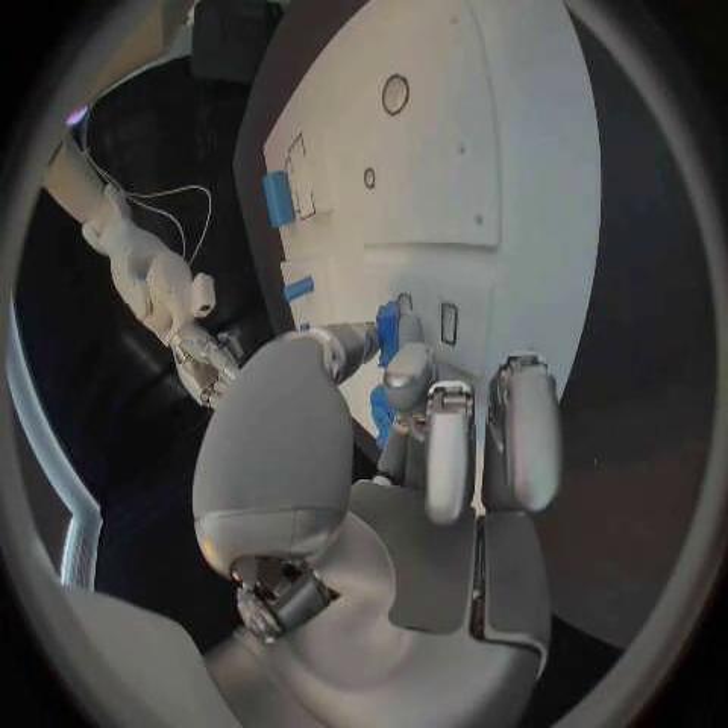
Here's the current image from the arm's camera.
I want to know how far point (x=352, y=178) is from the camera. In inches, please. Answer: 5.4 inches
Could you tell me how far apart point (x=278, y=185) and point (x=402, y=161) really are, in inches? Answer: 7.4 inches
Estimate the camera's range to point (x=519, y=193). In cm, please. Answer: 6.9 centimetres
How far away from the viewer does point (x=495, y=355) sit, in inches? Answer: 4.5 inches
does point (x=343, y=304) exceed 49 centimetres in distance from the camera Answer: no
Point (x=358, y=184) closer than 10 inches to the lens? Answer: yes
